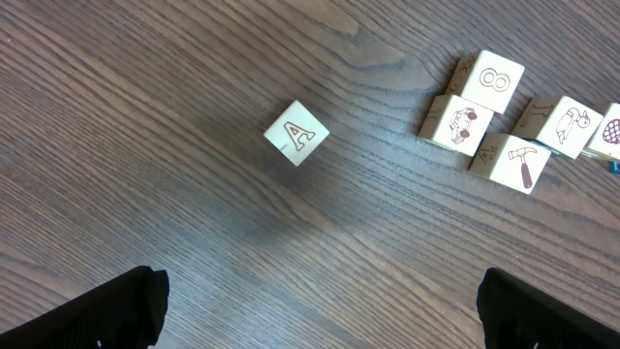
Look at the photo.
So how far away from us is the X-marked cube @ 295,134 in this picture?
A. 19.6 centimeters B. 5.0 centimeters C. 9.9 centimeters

A.

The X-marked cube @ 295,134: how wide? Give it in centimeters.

2.9 centimeters.

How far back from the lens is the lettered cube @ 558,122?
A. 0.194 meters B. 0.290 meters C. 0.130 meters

A.

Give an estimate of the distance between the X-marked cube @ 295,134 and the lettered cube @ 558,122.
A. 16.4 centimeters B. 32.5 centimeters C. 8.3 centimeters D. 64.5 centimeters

A.

